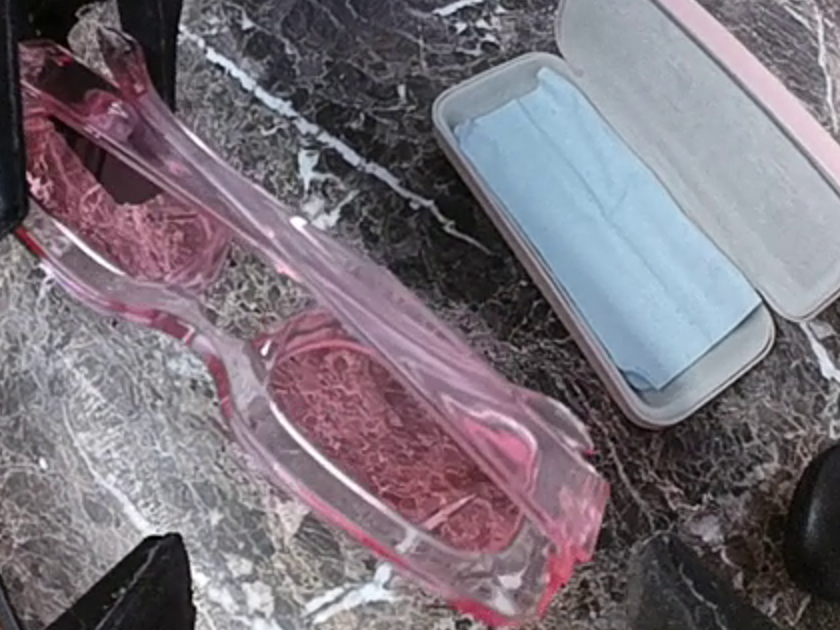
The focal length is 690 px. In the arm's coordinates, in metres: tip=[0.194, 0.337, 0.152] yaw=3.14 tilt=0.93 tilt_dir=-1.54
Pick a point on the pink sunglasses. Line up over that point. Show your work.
Pink sunglasses: pixel (305, 387)
Spot straight below the gripper: (429, 565)
Gap right in the image ≈ -0.017 m
Gap up in the image ≈ 0.029 m
Image right, in the arm's axes = (cos(yaw), sin(yaw)) = (cos(3.14), sin(3.14)) = (-1.000, 0.002)
Image up, in the arm's axes = (-sin(yaw), cos(yaw)) = (-0.002, -1.000)
Move = gap right × image right + gap up × image up = -0.017 × (-1.000, 0.002) + 0.029 × (-0.002, -1.000) = (0.017, -0.029) m
New position = tip + move = (0.194, 0.337) + (0.017, -0.029) = (0.211, 0.308) m
Distance to move = √(0.017² + (-0.029)²) = 0.034 m
Lined up before moving (within 0.02 m)? 0.034 ≥ 0.02, so no
